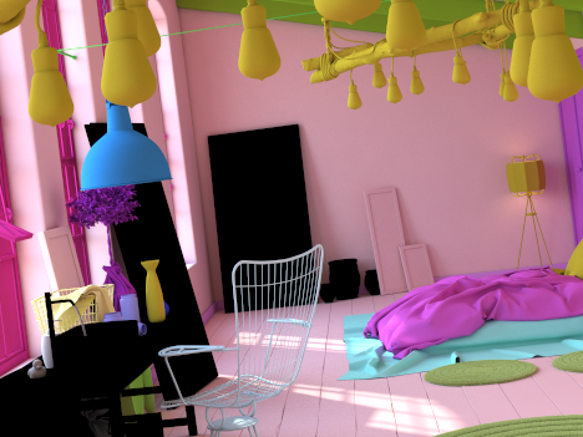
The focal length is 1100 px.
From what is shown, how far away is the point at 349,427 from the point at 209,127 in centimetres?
734

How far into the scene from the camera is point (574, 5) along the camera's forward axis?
992 centimetres

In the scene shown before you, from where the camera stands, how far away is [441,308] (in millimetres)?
9294

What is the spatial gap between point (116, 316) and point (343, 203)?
26.1 ft

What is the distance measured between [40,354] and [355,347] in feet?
12.7

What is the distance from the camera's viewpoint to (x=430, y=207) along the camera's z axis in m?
13.8

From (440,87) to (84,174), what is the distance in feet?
27.1

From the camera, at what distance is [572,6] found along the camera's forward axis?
993 centimetres

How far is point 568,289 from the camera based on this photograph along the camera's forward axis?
947cm

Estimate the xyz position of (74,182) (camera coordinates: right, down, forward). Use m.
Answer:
(-1.67, -0.28, 8.39)

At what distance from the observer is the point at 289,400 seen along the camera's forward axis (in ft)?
26.5

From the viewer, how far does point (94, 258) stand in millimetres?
8506

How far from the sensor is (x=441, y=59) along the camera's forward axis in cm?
1364

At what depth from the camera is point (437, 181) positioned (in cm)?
1373

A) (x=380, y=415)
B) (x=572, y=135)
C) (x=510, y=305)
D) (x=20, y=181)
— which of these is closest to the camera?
(x=20, y=181)

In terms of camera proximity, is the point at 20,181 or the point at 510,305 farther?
the point at 510,305

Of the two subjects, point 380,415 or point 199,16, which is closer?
point 380,415

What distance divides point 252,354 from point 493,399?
11.0ft

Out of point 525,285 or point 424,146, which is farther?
point 424,146

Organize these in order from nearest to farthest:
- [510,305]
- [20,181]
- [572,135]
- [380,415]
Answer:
[20,181] → [380,415] → [510,305] → [572,135]

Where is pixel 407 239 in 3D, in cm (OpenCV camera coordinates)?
(143, 26, 1378)

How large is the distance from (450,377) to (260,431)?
163 cm

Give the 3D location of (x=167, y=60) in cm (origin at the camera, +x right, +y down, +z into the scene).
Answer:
(-145, -185, 1277)
